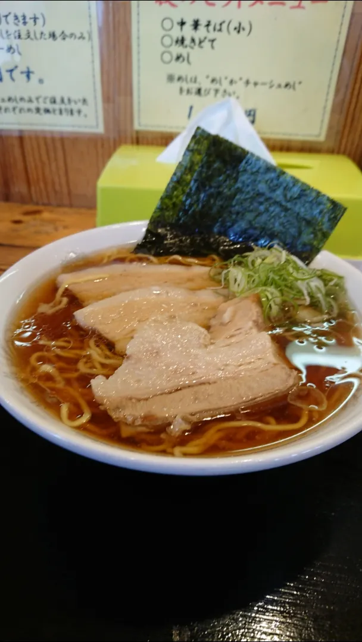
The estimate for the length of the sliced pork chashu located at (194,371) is 9.5 cm.
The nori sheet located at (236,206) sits 39.9 cm from the camera.
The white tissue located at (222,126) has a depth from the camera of 42.9 cm.
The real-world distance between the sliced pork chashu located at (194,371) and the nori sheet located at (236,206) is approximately 13.7 cm.
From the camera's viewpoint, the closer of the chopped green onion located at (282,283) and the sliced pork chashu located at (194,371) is the sliced pork chashu.
